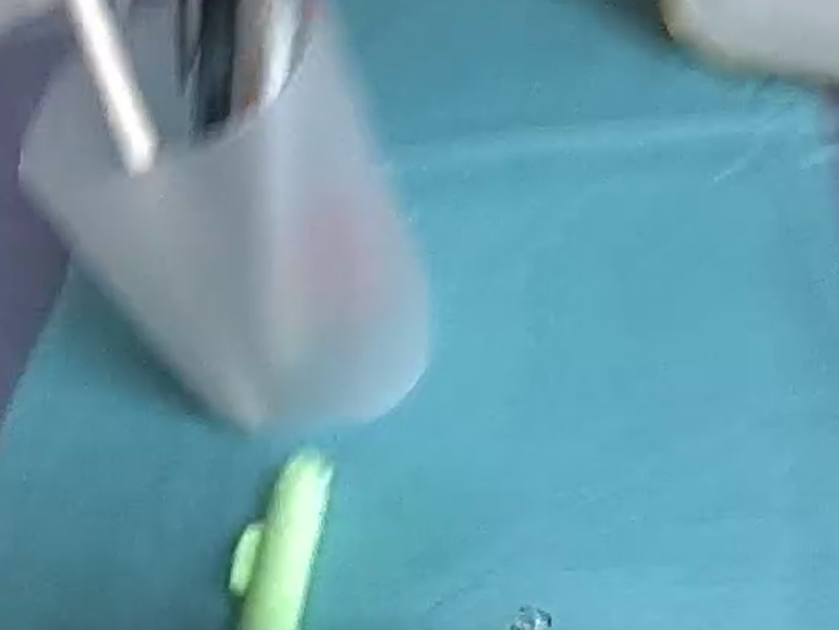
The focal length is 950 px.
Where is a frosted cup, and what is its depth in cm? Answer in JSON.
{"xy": [257, 254], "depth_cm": 19.0}
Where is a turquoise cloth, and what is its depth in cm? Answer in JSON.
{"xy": [633, 434], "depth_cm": 22.0}
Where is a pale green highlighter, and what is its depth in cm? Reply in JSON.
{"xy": [274, 552], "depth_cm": 21.1}
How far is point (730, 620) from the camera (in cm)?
19.1
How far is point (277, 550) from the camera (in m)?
0.211
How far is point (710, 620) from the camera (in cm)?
19.2
